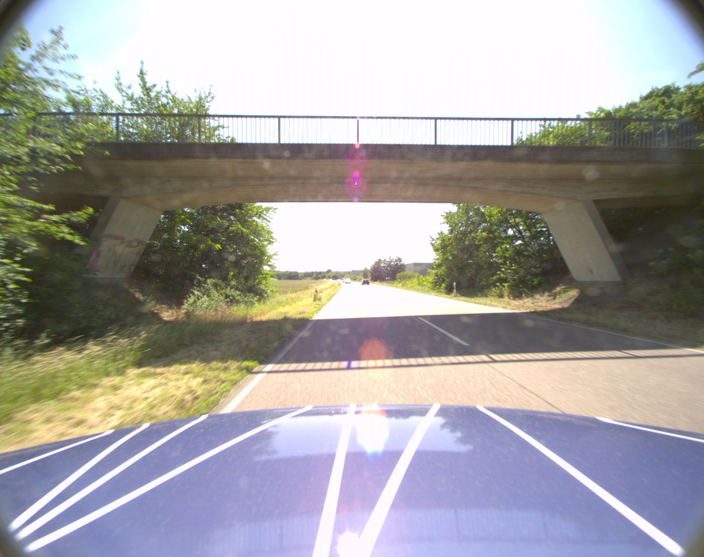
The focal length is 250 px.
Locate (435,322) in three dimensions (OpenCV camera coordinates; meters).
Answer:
(2.96, 1.50, 8.94)

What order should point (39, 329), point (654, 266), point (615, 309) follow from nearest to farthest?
point (39, 329)
point (654, 266)
point (615, 309)

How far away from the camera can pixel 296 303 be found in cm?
1690

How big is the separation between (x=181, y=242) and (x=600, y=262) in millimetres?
19284

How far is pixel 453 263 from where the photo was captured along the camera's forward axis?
24.5 metres

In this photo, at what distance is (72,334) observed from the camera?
18.0 ft

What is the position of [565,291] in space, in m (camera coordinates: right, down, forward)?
(9.61, 0.45, 11.17)

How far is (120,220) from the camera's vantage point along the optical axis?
9.64 metres

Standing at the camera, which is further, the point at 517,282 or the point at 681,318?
the point at 517,282

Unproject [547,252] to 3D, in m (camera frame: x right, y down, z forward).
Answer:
(12.20, -1.82, 15.57)

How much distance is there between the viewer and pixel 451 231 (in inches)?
884

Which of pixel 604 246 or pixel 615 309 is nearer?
pixel 615 309

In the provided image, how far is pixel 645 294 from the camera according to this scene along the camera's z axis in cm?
836

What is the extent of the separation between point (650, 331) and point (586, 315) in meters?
2.73

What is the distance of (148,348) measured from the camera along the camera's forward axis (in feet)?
16.7

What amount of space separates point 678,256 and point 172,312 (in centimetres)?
1831

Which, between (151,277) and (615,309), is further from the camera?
(151,277)

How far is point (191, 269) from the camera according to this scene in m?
14.0

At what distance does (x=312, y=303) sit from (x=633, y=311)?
45.3 feet

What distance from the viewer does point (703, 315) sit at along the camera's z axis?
21.5 feet

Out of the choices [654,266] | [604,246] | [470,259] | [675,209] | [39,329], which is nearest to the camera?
[39,329]

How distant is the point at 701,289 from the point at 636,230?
767cm

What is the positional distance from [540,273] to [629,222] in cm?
552
